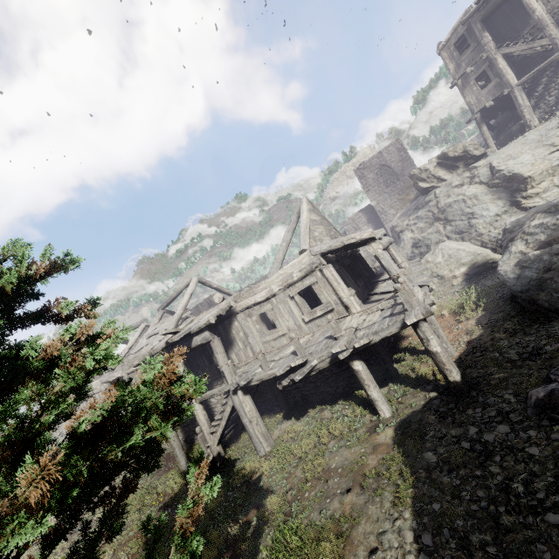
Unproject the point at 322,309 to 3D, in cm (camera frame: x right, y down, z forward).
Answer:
(171, 119, 1104)

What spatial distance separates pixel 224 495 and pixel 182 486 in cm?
349

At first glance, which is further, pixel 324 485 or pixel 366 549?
pixel 324 485

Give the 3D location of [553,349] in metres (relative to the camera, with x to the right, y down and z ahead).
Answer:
(6.89, 1.77, 7.04)

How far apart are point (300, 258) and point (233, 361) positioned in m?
6.02

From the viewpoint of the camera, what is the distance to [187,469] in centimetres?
1230

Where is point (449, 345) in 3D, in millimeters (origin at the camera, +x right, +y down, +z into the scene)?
(5693, 2210, 9367)

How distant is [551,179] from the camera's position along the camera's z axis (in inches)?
528

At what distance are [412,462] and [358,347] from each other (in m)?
2.99

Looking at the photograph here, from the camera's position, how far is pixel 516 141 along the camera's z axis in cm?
1606

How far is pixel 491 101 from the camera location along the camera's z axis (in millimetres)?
18469

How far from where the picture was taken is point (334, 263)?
12836mm

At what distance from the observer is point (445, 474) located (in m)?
5.57

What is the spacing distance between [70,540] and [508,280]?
2130cm

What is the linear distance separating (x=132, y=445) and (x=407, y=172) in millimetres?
35823

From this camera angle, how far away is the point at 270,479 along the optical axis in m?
8.63

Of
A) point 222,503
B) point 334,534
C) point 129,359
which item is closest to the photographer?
point 334,534

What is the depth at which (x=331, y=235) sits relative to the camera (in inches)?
629

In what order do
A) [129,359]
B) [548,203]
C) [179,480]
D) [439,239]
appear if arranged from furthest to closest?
[439,239] > [129,359] > [179,480] > [548,203]

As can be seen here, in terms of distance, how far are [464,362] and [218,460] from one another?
389 inches

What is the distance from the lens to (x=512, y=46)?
16984 mm

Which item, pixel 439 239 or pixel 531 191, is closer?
pixel 531 191
